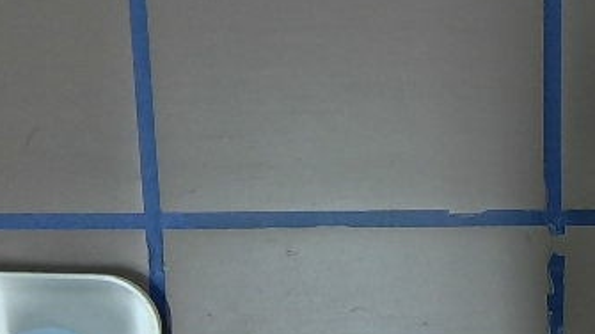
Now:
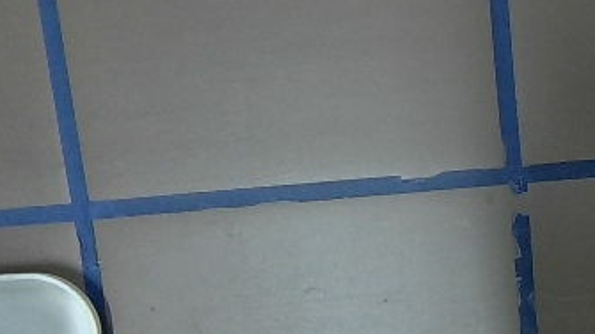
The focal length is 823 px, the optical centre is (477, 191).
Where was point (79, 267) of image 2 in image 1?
[146, 272]
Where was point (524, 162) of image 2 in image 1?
[564, 207]
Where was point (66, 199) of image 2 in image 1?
[140, 209]
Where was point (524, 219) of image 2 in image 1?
[560, 258]
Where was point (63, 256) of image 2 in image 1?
[131, 261]
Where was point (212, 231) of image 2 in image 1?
[271, 248]
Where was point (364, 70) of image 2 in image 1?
[424, 111]
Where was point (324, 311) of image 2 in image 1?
[368, 329]
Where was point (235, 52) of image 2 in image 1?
[307, 86]
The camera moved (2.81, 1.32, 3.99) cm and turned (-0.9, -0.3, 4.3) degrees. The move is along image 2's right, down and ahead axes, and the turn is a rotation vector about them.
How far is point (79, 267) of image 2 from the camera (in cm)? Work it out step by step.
Same point in image 1: (146, 272)
Lens distortion: small
Corrected for the turn = (146, 272) rotated by (0.9, 0.3, -4.3) degrees = (158, 283)
Parallax in x = 158 - 79 = 79 px
Pixels from centre = 158 - 477 = -319 px
Depth = (focal length * move right - pixels from centre * move ahead) / parallax = (823 * 2.81 - (-319) * 3.99) / 79 = (2312.63 - (-1272.81)) / 79 = 3585.44 / 79 = 45.4 cm
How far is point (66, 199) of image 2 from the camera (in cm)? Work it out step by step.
Same point in image 1: (140, 209)
Lens distortion: small
Corrected for the turn = (140, 209) rotated by (0.9, 0.3, -4.3) degrees = (147, 221)
Parallax in x = 147 - 66 = 81 px
Pixels from centre = 147 - 477 = -330 px
Depth = (focal length * move right - pixels from centre * move ahead) / parallax = (823 * 2.81 - (-330) * 3.99) / 81 = (2312.63 - (-1316.7)) / 81 = 3629.33 / 81 = 44.8 cm
